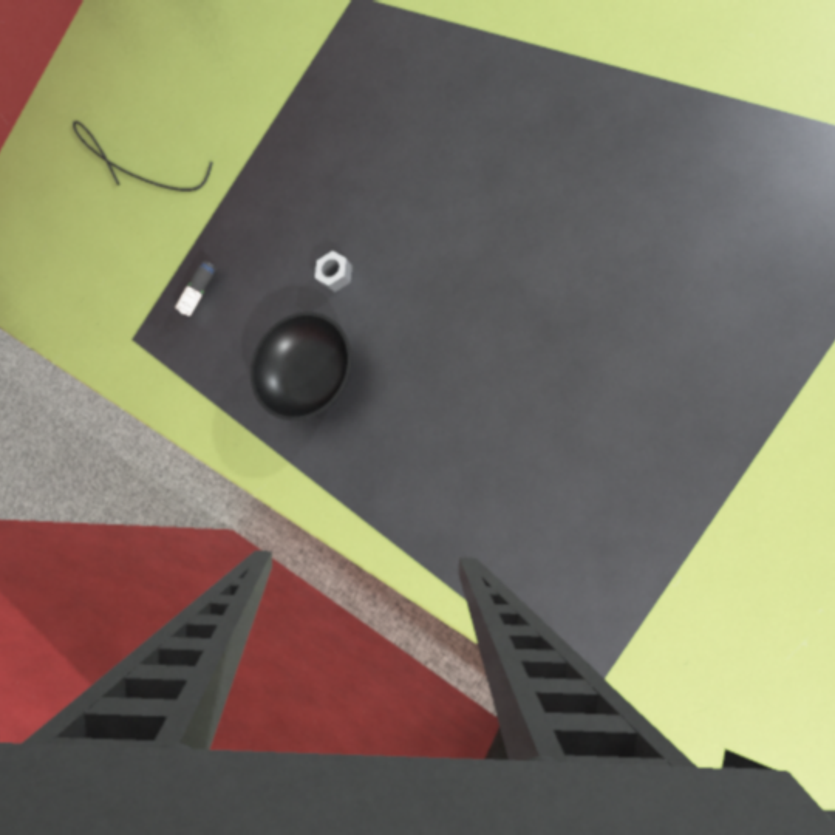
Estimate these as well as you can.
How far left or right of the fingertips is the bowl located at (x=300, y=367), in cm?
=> 5.7 left
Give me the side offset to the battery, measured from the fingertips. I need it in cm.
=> 15.8 left
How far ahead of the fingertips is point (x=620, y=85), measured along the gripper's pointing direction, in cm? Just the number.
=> 32.8
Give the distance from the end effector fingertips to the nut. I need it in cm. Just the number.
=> 34.6
